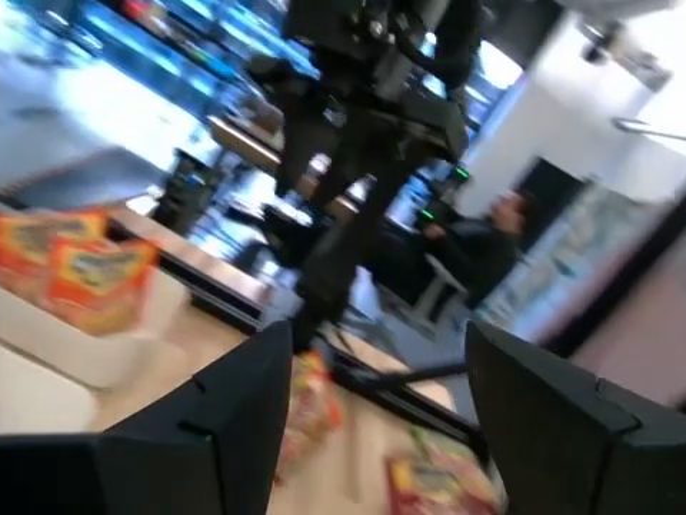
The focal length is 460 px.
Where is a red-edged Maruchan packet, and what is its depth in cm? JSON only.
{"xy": [100, 272], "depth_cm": 48.2}
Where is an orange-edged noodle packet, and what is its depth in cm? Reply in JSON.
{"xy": [22, 235], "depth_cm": 45.6}
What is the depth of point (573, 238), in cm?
388.4
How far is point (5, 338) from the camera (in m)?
0.459
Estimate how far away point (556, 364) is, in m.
0.081
